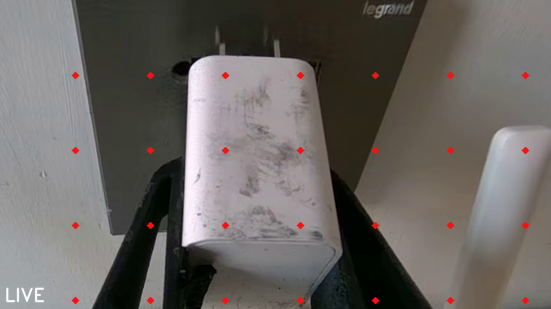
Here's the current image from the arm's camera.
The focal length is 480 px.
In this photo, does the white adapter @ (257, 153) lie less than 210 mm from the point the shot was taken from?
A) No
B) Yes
B) Yes
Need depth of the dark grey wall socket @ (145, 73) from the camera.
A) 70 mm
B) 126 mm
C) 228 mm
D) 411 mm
B) 126 mm
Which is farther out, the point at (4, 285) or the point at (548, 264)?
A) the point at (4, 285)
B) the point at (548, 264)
B) the point at (548, 264)
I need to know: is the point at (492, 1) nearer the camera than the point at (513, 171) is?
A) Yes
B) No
B) No
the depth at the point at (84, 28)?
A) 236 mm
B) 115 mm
B) 115 mm
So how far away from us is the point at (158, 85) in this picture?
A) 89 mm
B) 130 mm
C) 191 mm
B) 130 mm
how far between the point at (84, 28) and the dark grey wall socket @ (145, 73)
19 mm
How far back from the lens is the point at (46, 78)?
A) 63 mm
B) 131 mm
B) 131 mm
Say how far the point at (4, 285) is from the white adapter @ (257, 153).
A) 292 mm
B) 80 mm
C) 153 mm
C) 153 mm
